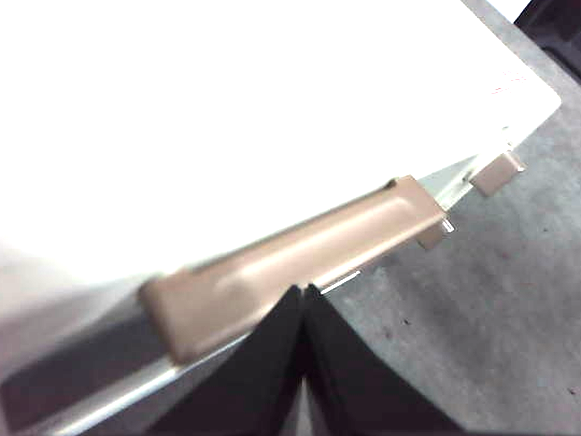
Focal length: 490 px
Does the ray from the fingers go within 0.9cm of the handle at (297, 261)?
no

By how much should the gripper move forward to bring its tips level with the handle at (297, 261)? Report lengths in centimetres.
approx. 5.2cm

